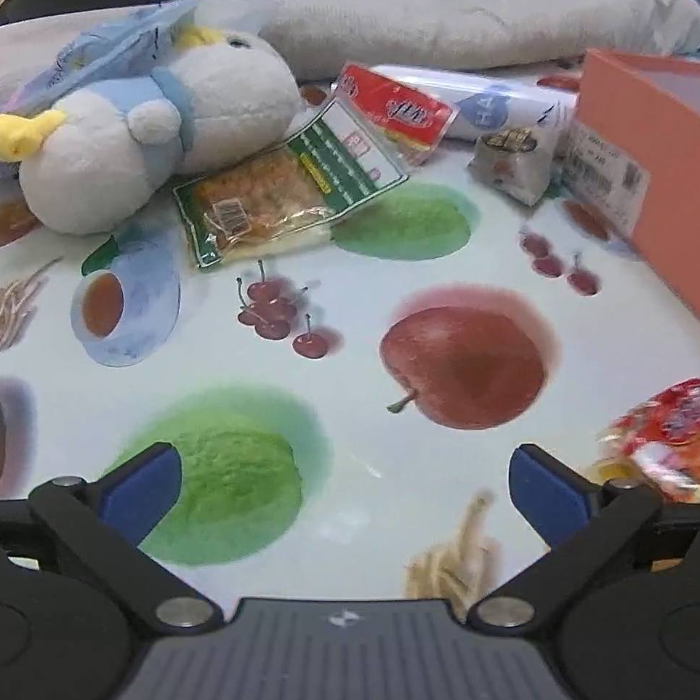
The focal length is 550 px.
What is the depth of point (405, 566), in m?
0.197
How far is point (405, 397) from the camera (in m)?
0.260
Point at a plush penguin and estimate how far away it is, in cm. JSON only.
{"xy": [150, 151], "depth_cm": 31.9}
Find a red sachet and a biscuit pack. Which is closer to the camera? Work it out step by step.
Red sachet: at (394, 110), depth ~ 42.3 cm
Biscuit pack: at (274, 202), depth ~ 35.1 cm
Depths: 35.1 < 42.3
Closer to the camera: biscuit pack
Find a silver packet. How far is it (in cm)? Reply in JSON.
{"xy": [515, 161], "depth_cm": 37.1}
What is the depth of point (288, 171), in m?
0.370
